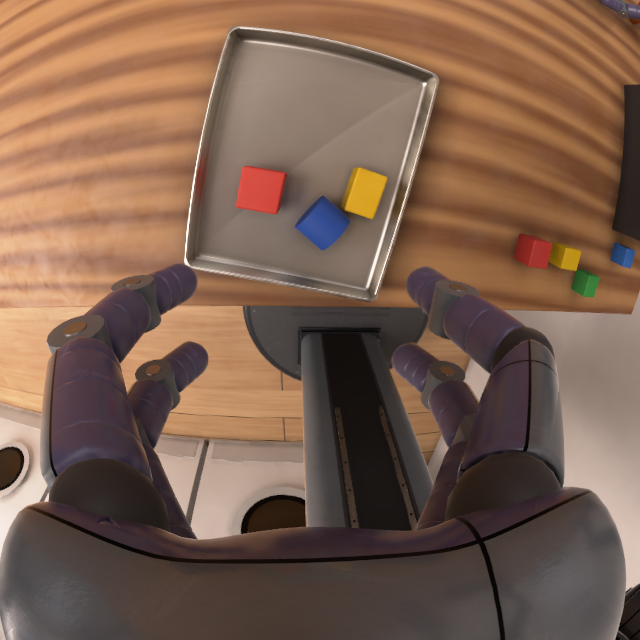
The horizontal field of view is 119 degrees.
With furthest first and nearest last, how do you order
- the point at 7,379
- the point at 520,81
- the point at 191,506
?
the point at 7,379, the point at 191,506, the point at 520,81

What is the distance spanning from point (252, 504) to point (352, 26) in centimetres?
150.0

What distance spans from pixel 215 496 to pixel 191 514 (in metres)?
0.160

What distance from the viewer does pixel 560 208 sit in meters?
0.268

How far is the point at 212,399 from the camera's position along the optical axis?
138.6 centimetres

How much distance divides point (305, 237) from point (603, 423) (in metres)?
0.930

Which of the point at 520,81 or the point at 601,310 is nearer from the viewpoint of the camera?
the point at 520,81

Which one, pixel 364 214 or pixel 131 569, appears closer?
pixel 131 569

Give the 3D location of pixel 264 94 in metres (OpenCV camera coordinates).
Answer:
(-0.047, -0.190, 0.209)

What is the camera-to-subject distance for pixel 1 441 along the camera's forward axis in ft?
3.667

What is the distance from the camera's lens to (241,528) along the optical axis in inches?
41.98

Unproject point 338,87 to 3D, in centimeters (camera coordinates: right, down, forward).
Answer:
(1.6, -19.7, 20.9)

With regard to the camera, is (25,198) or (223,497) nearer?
(25,198)

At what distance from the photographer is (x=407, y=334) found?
3.188 ft

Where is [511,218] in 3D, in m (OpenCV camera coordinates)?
(0.205, -0.108, 0.274)

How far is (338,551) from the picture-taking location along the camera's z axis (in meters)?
0.027

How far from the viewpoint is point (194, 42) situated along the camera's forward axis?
179 millimetres

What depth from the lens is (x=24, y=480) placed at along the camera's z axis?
971 mm

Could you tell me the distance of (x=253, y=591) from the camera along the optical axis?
0.066 ft

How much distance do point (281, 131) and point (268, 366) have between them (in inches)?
45.68

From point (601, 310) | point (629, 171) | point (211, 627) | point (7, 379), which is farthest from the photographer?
point (7, 379)

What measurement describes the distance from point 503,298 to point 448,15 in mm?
317

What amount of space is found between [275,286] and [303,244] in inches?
1.99
